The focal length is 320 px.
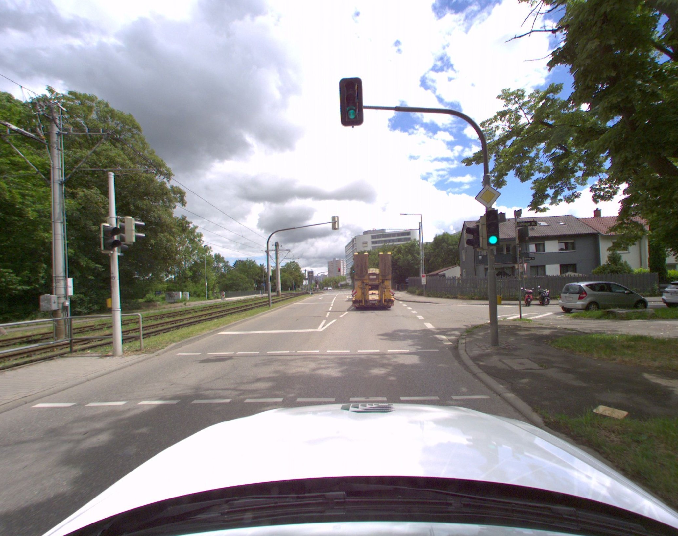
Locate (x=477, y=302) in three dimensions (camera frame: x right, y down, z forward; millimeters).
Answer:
(11063, 2713, 24440)

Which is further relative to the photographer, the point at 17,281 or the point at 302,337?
the point at 17,281

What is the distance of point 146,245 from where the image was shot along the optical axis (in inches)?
1100

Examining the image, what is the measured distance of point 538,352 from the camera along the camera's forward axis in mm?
5926

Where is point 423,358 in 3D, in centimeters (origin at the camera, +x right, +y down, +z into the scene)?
(173, 182, 635)

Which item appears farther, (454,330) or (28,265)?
(28,265)

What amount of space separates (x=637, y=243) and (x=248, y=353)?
10560 millimetres

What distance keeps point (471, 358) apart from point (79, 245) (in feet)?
106

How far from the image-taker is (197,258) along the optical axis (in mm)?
53774

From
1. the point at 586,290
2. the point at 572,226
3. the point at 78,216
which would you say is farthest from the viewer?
the point at 572,226

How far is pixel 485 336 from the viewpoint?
7.98 m

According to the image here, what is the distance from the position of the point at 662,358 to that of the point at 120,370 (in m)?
9.47

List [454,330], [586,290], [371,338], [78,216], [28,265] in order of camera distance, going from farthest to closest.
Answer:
[78,216], [28,265], [586,290], [454,330], [371,338]

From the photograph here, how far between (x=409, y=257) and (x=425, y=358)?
45.4 metres

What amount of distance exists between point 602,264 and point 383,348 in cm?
3416

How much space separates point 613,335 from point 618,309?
6704 millimetres

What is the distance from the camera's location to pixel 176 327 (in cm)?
1385

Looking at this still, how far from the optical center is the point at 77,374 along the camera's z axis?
5875 millimetres

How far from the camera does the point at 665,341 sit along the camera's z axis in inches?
225

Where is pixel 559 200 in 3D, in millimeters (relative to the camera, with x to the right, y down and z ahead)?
(7759, -2338, 10766)

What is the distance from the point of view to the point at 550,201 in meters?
10.7

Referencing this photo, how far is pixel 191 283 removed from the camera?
2025 inches
